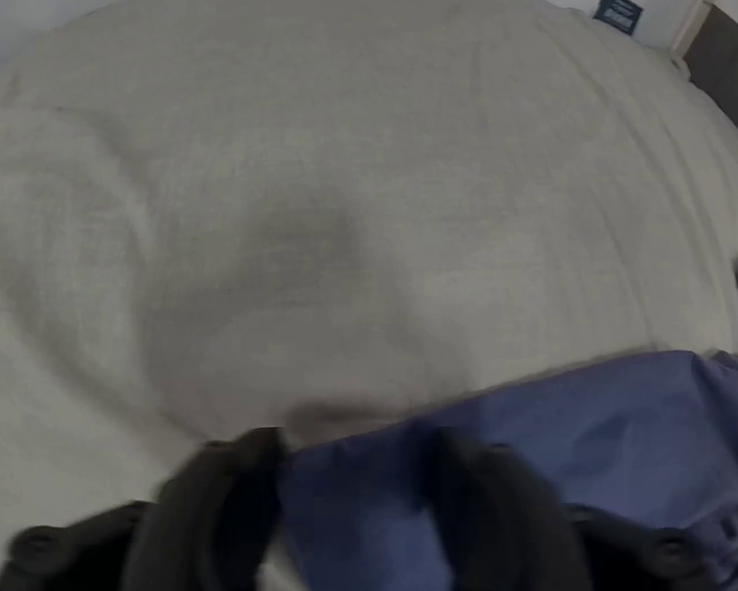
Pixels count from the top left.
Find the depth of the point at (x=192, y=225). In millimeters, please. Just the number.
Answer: 136
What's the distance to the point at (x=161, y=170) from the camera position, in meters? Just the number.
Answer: 0.147
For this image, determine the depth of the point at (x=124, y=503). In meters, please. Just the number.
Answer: 0.088
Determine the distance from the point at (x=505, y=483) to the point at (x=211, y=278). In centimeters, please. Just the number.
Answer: 13.0
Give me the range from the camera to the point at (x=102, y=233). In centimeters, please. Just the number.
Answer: 12.9
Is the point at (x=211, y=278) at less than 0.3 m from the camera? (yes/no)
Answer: yes
